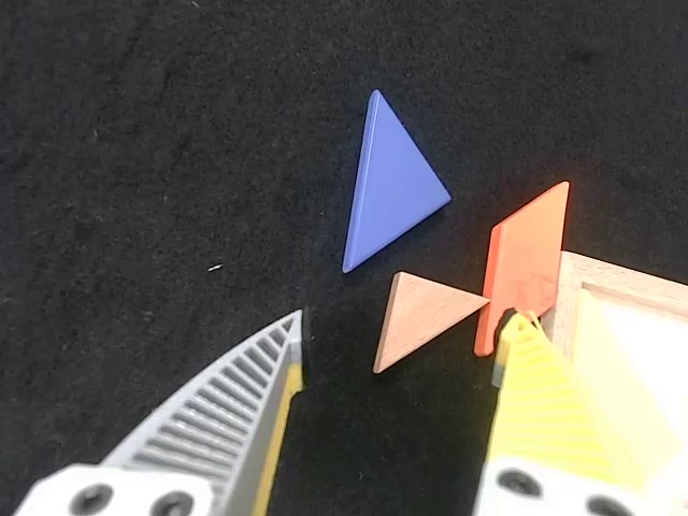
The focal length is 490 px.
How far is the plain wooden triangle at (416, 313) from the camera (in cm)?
16.8
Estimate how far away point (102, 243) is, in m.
0.153
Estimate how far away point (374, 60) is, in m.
0.185
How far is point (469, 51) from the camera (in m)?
0.194
